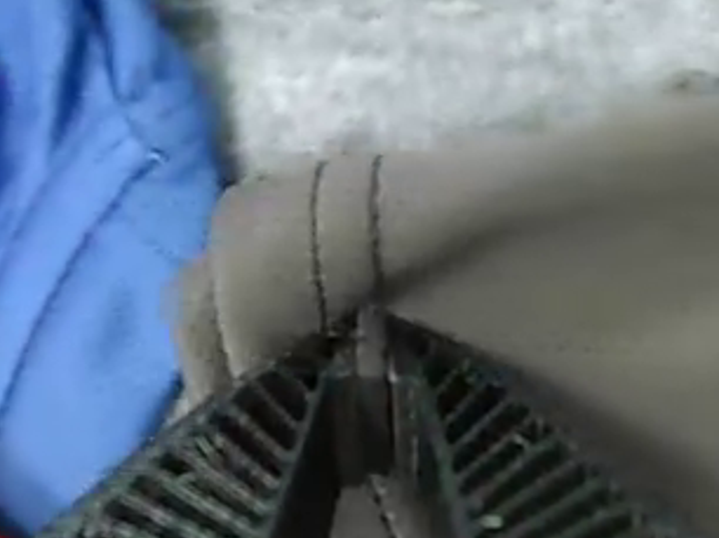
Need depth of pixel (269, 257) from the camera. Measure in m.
0.116 m

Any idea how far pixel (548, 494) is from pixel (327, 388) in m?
0.028 m

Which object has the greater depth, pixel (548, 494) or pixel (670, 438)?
pixel (670, 438)

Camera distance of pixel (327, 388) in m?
0.113 m

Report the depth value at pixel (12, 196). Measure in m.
0.122 m

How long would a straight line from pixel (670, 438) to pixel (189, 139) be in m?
0.061 m

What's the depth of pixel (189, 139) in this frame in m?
0.117 m

